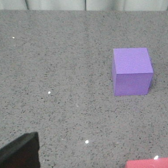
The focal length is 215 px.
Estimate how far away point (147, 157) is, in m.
0.324
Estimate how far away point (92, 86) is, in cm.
40.2
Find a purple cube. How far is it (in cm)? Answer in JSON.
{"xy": [132, 71], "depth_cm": 34.7}
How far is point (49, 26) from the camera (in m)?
0.505
